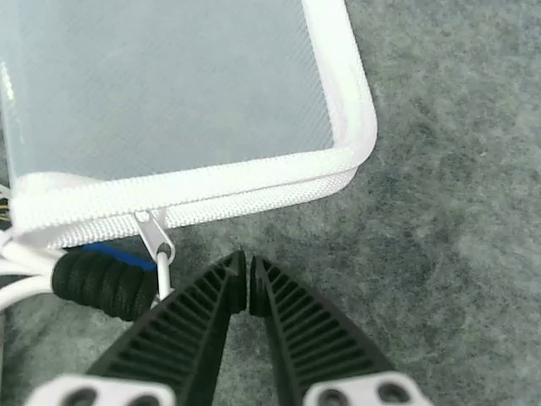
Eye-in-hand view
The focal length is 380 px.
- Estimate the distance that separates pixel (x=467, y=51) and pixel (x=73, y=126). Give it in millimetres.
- 170 millimetres.
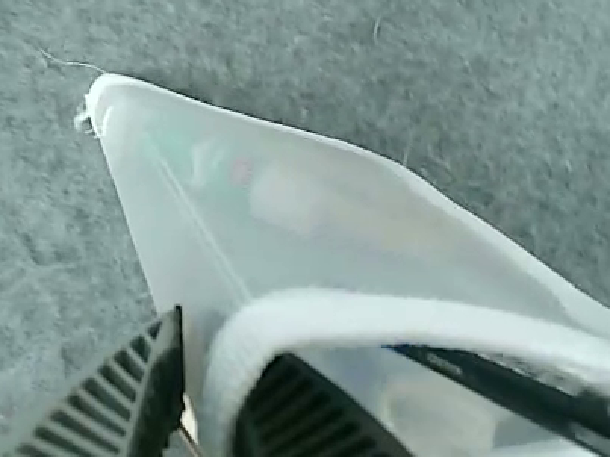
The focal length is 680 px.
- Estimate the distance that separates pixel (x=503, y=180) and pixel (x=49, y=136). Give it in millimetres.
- 229 millimetres.
